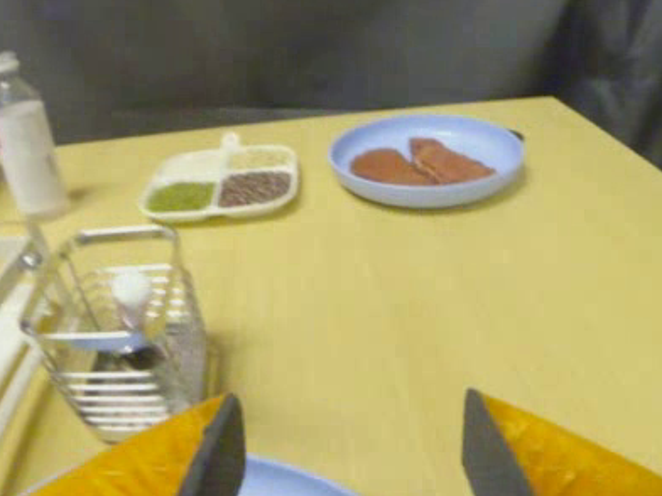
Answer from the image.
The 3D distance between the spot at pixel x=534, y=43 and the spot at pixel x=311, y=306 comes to 61.9 cm.
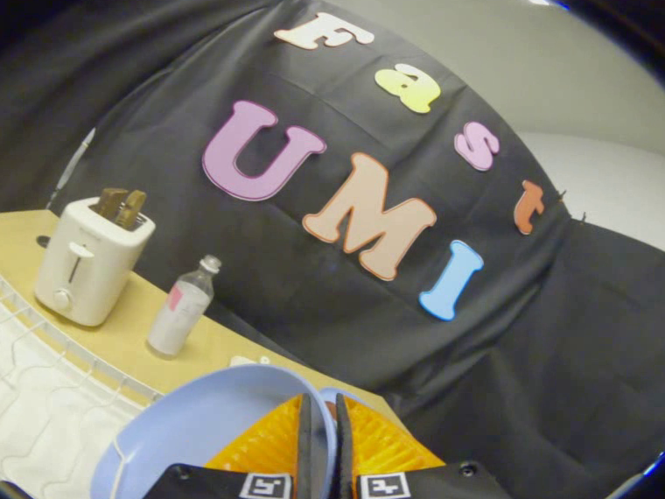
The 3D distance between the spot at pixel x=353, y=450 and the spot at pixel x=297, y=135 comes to 82.3 cm.
